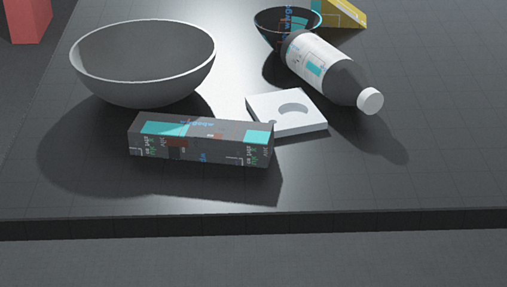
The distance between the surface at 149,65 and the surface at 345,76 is 27.9 cm.
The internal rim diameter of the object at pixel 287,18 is 9.5 cm.
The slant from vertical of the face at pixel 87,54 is 22°.
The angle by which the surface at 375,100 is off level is 90°.
